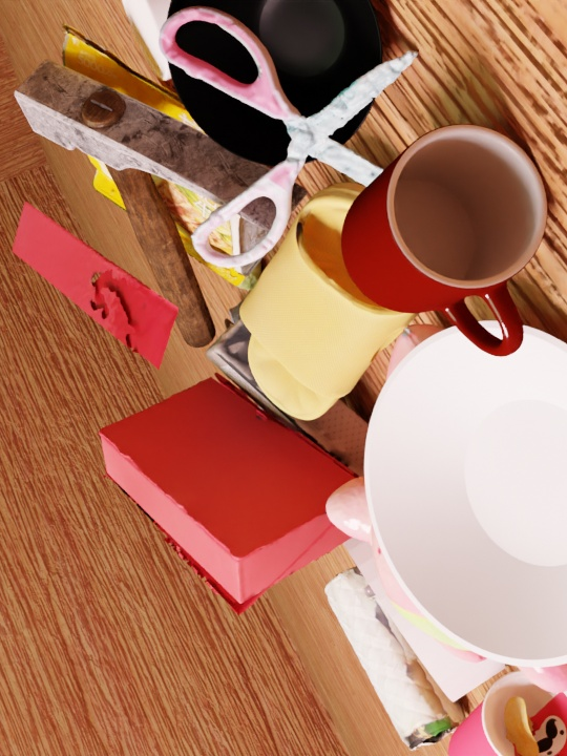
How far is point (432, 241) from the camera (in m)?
0.422
